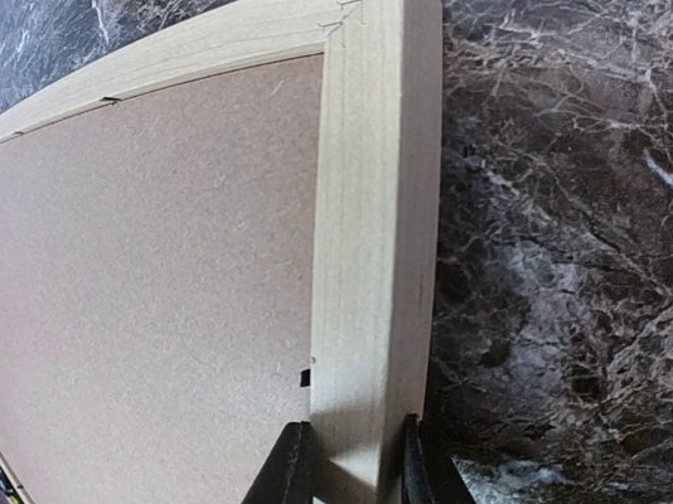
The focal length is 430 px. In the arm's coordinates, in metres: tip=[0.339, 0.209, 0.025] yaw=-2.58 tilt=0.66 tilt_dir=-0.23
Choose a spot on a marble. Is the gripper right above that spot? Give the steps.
Marble: at (599, 391)
Going straight down, the gripper lands at: (358, 439)
Gap right in the picture ≈ 0.054 m
Gap up in the picture ≈ 0.013 m
Picture right, in the arm's axes = (cos(yaw), sin(yaw)) = (cos(-2.58), sin(-2.58)) = (-0.846, -0.533)
Picture up, in the arm's axes = (-sin(yaw), cos(yaw)) = (0.533, -0.846)
Move = gap right × picture right + gap up × picture up = 0.054 × (-0.846, -0.533) + 0.013 × (0.533, -0.846) = (-0.039, -0.040) m
New position = tip + move = (0.339, 0.209) + (-0.039, -0.040) = (0.300, 0.169) m
Distance to move = √((-0.039)² + (-0.040)²) = 0.056 m
Lined up (within 0.02 m)? 0.056 ≥ 0.02, so no
